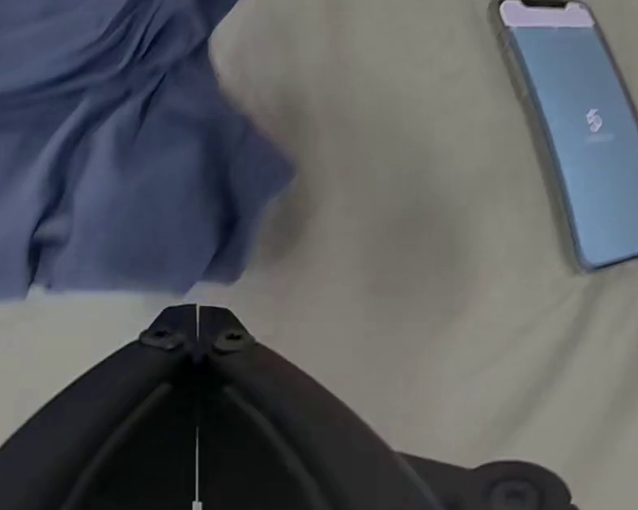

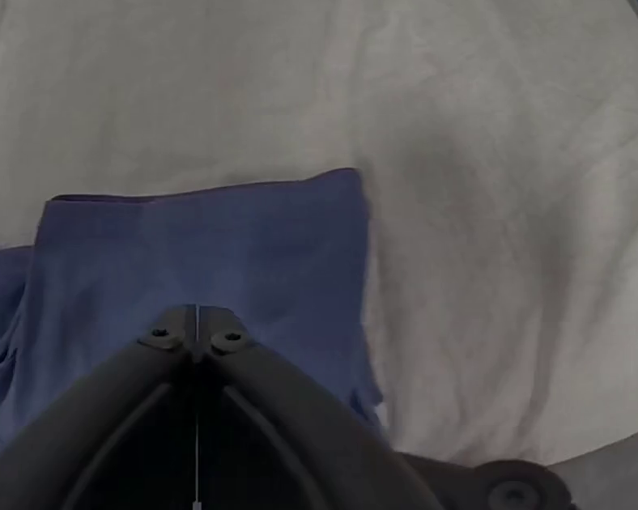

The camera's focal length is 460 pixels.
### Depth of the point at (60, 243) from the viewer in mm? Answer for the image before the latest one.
152 millimetres.

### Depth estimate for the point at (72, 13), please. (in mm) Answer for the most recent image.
316 millimetres.

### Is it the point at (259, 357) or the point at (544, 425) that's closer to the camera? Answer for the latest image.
The point at (259, 357).

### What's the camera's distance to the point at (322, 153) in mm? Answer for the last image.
244 millimetres.

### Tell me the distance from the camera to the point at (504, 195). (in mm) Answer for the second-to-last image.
189 millimetres.

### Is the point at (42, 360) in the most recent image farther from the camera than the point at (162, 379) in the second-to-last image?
Yes.

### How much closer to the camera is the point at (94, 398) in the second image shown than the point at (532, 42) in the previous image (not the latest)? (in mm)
135 millimetres.

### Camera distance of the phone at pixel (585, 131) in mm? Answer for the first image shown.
200 millimetres.

